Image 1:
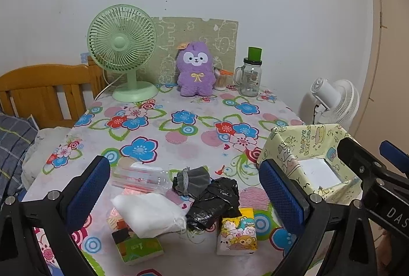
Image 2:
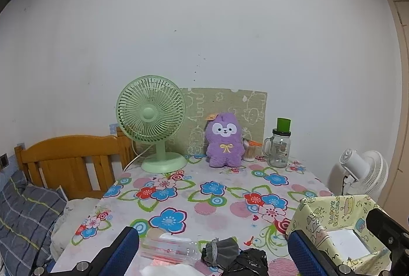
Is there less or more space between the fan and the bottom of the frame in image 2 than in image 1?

less

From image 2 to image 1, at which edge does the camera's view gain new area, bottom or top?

bottom

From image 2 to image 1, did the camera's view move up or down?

down

